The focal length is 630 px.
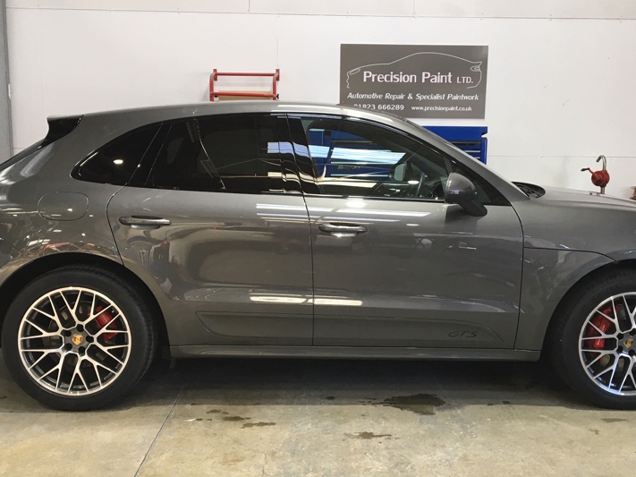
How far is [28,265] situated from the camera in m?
3.38

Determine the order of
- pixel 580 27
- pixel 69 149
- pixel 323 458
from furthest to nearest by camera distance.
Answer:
pixel 580 27
pixel 69 149
pixel 323 458

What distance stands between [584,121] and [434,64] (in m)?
1.50

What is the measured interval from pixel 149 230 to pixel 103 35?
3.18m

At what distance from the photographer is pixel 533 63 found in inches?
226

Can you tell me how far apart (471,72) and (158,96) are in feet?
9.43

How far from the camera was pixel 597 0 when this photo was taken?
569 centimetres

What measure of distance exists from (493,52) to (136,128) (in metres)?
3.62

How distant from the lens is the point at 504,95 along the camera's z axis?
19.0ft

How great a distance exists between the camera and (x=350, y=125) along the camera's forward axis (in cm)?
345

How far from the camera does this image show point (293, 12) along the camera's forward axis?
5.72 m

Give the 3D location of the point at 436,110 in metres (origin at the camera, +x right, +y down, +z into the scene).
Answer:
(1.10, -1.18, 5.80)

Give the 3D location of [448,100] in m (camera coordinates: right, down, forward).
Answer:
(1.21, -1.27, 5.78)

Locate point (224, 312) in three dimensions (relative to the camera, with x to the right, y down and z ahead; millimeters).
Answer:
(-498, 399, 3390)

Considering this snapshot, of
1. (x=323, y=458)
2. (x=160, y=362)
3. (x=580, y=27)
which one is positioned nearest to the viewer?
(x=323, y=458)

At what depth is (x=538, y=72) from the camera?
576 cm

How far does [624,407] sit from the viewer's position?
3.42 metres

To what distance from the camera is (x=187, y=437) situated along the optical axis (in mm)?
3161

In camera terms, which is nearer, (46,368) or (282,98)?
(46,368)

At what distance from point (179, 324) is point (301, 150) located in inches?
45.2

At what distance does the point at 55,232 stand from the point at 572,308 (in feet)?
9.13

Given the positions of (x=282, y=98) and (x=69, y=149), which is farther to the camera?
(x=282, y=98)

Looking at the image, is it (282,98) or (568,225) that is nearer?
(568,225)
